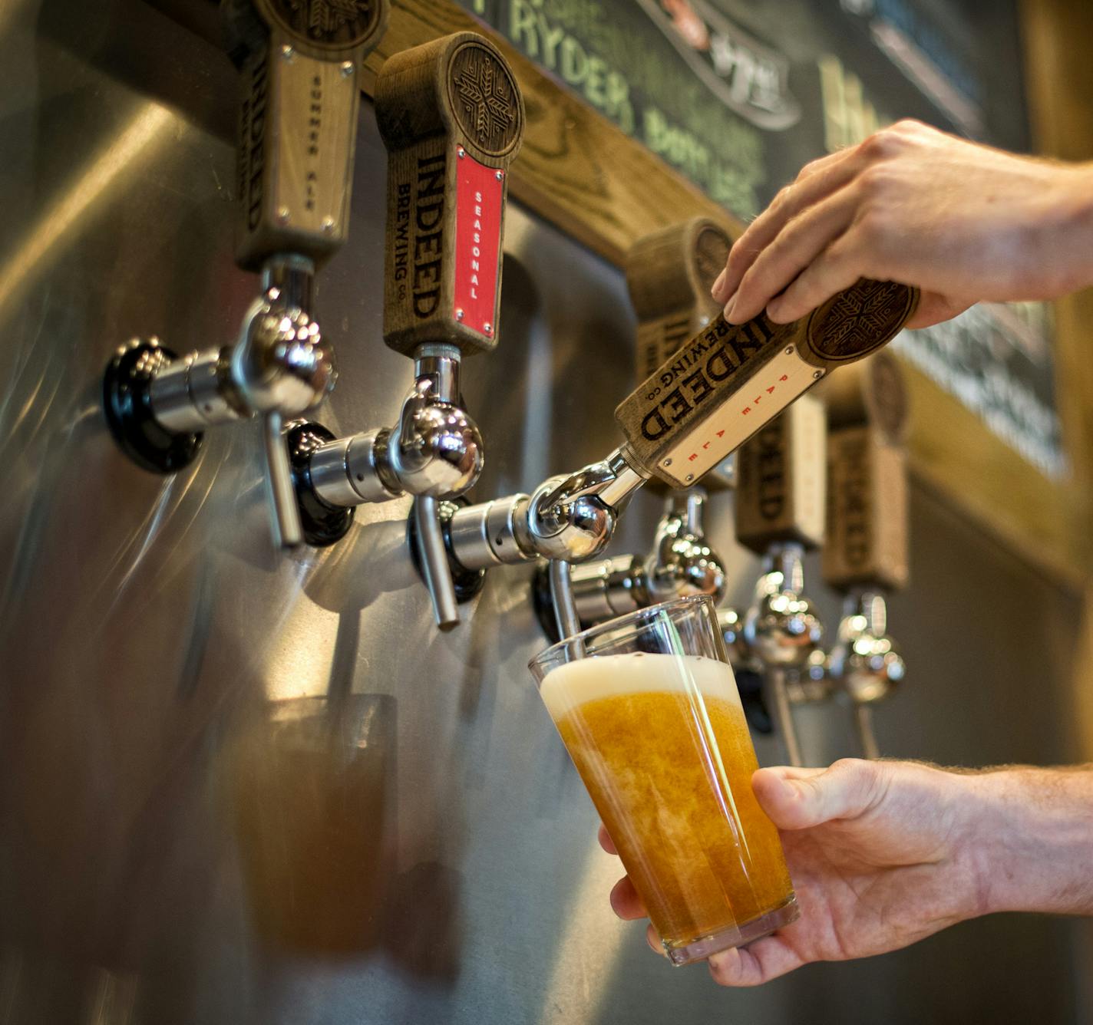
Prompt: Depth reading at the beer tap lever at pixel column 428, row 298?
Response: The beer tap lever at pixel column 428, row 298 sits about 83.2 cm away.

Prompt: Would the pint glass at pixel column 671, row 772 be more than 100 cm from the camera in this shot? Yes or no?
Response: no

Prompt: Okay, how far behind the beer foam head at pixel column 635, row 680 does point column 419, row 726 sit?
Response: It's 14.3 cm farther away.

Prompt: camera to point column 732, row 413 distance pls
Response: It's about 86.9 cm away.

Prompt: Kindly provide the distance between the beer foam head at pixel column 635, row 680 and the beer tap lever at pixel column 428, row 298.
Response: Looks like 18.8 cm.

